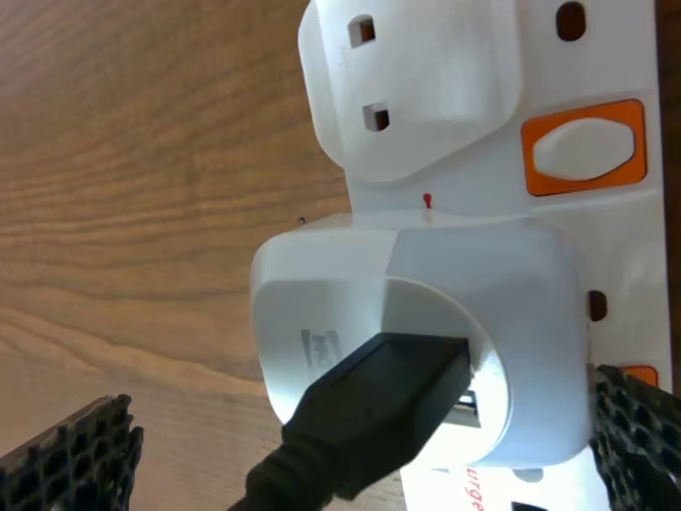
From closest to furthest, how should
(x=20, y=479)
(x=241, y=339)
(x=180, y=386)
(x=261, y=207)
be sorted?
1. (x=20, y=479)
2. (x=261, y=207)
3. (x=241, y=339)
4. (x=180, y=386)

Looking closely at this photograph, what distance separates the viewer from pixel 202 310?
197mm

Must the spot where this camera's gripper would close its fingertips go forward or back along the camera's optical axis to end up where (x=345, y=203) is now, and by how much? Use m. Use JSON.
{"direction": "forward", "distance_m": 0.049}

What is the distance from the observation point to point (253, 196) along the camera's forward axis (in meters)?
0.163

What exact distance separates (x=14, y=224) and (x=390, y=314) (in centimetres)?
27.6

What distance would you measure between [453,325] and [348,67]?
0.201ft

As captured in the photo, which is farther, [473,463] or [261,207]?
[261,207]

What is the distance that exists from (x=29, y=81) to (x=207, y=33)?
12.2 centimetres

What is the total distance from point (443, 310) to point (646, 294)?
0.157 feet

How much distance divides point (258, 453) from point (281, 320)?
138 mm

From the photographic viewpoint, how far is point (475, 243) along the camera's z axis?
7.5cm

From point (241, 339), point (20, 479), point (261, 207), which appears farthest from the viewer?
point (241, 339)

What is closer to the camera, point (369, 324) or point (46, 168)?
point (369, 324)

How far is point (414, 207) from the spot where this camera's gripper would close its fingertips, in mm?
49

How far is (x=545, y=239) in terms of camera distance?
75 millimetres

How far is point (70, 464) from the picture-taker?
8.0cm

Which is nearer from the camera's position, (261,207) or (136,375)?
(261,207)

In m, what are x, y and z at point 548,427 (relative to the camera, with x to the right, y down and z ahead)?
(0.033, 0.027, 0.072)

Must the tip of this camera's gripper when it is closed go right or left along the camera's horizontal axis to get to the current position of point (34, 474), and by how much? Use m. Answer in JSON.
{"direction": "left", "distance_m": 0.049}

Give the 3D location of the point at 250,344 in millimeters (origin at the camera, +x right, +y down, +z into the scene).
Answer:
(-36, 36, 187)

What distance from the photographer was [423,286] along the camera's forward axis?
0.242 ft

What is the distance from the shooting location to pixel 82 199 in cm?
22.2

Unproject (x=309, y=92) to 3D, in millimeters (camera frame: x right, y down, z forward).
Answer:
(-7, -37, 105)

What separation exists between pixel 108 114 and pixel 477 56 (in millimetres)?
166

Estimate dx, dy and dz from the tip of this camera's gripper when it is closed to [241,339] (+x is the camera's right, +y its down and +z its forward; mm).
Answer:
(-40, 0, 94)

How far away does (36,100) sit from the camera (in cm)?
21.9

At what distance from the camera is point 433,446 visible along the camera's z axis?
8.1 cm
